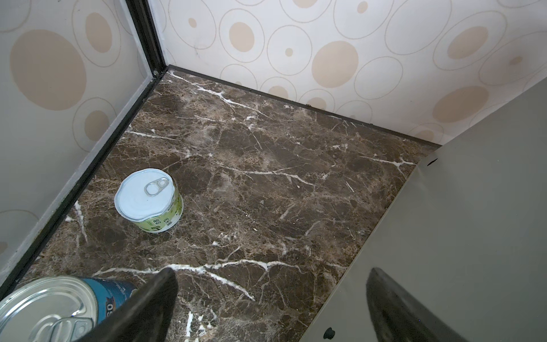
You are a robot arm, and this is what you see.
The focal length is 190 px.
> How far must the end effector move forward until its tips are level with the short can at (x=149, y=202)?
0.161 metres
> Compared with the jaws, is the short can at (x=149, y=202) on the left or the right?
Left
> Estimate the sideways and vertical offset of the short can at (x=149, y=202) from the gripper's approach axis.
0.167 metres to the left and 0.068 metres down
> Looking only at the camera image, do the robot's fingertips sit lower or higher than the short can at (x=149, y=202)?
Lower
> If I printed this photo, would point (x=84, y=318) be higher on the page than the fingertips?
No
